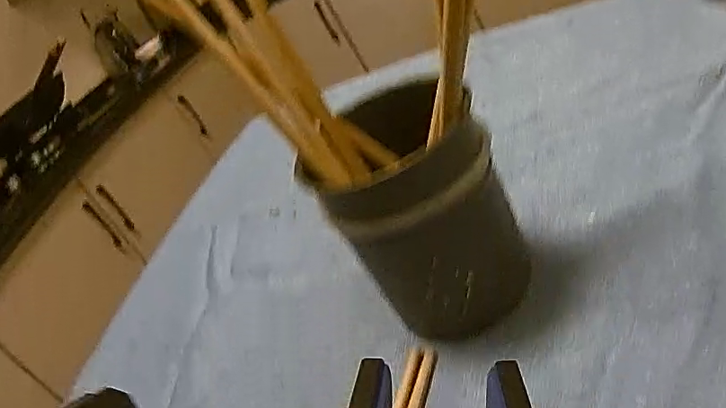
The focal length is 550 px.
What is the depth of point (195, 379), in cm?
32.0
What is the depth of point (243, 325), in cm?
34.2
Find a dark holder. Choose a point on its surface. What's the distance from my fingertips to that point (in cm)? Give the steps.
Where the fingertips would meet: at (438, 385), depth: about 12.9 cm
Dark holder: at (436, 234), depth: about 21.9 cm
Forward = object depth - fingertip depth = 21.9 - 12.9 = 9.0 cm
Right of the fingertips: about 0.0 cm
Down from the fingertips: about -3.6 cm
Total distance = sqrt(forward^2 + right^2 + down^2) = sqrt(9.0^2 + 0.0^2 + (-3.6)^2) = 9.7 cm
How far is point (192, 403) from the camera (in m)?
0.304
